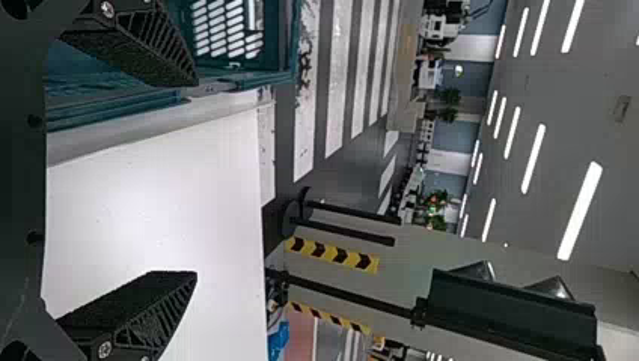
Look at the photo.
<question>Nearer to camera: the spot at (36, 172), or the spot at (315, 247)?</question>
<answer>It's the spot at (36, 172).</answer>
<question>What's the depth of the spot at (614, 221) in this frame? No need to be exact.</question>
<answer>2.9 meters or so.</answer>
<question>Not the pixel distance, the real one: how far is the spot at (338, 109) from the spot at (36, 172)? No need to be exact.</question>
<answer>Straight line: 3.5 meters.</answer>
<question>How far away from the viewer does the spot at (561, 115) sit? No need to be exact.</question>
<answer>About 4.8 meters.</answer>
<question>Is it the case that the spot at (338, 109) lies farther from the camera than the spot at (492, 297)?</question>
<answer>yes</answer>
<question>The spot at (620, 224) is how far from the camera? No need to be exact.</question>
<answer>2.8 meters.</answer>
